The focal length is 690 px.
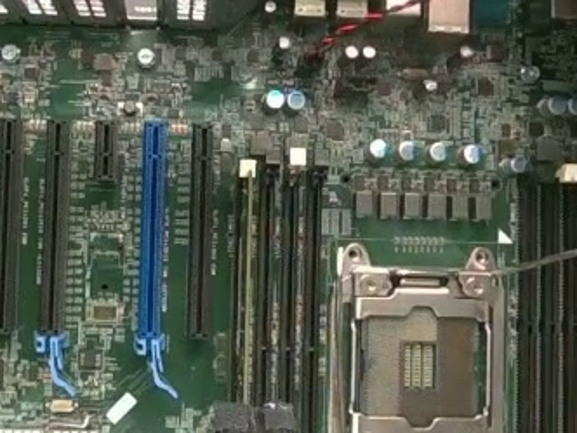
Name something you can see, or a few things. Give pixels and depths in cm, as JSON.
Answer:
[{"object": "processor socket", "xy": [417, 364], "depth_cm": 30.4}]

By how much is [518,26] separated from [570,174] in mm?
71

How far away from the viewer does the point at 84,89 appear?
286mm

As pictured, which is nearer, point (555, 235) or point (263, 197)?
point (263, 197)

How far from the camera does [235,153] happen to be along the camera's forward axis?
11.68 inches

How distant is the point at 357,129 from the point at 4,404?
19.1 cm

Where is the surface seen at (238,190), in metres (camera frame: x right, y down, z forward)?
(-0.022, -0.011, 0.293)

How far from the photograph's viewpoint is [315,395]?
0.968 ft

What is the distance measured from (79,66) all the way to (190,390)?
147 mm

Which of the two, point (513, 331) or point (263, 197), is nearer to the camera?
point (263, 197)

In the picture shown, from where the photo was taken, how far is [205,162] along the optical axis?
28.5 cm

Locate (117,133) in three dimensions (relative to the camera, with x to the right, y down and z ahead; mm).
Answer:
(-72, -35, 282)

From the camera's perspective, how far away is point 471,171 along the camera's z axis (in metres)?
0.314

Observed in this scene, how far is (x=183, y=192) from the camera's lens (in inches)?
11.47

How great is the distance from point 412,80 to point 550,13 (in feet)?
0.200

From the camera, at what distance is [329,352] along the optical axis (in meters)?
0.299

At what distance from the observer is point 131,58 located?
29.0 centimetres

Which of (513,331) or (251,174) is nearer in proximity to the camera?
(251,174)
